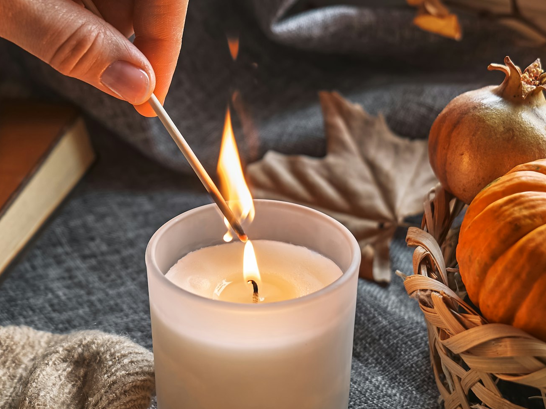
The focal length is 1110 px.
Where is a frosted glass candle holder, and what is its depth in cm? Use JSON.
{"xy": [253, 338], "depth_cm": 39.2}
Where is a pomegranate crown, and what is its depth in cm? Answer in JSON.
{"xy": [525, 80], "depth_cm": 47.6}
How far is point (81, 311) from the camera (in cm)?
51.8
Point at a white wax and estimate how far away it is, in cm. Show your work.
Location: (270, 263)
Edges: (166, 273), (339, 270)
Span in the image = √((339 − 166)² + (273 − 270)²) = 173 px
Actual span ≈ 6.7 cm
Distance = focal length × actual span / span in the image = 1110 × 6.7 / 173 = 43.0 cm
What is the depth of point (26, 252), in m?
0.551
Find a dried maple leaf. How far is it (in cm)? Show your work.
Location: (353, 179)
Edges: (269, 151), (420, 211)
Span in the image = √((420 − 269)² + (211 − 151)²) = 162 px
Actual span ≈ 8.9 cm
Distance = focal length × actual span / span in the image = 1110 × 8.9 / 162 = 61.0 cm
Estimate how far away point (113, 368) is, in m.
0.435
